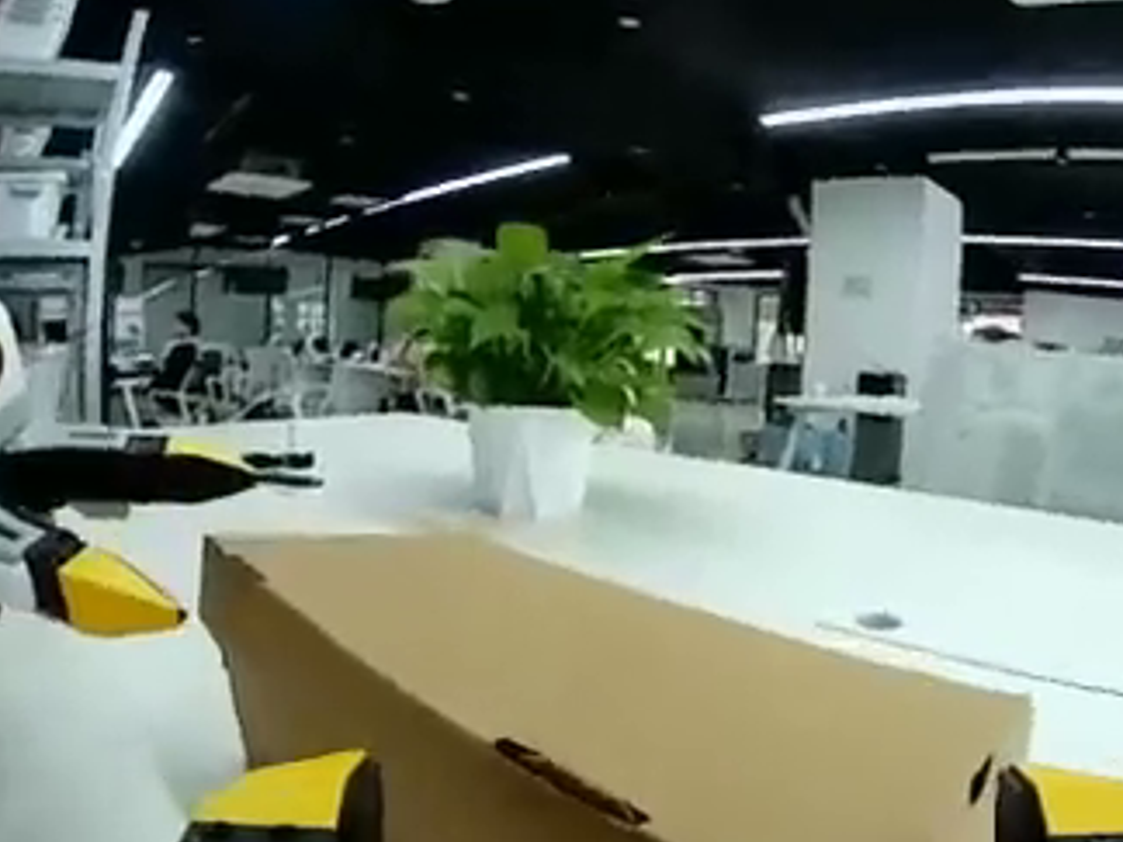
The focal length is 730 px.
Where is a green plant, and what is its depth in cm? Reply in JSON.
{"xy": [525, 323], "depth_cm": 76.2}
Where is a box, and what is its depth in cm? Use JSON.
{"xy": [688, 836], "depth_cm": 11.9}
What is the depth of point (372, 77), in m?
3.713
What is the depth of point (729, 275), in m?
5.654
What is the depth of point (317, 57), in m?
3.378
